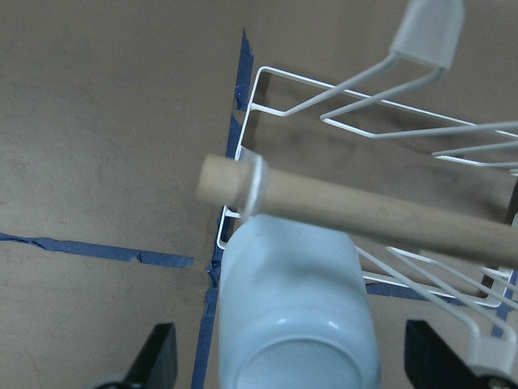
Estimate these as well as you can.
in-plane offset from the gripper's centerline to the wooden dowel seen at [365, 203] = right: 1.8 centimetres; up: 6.2 centimetres
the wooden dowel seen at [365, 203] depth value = 10.5 centimetres
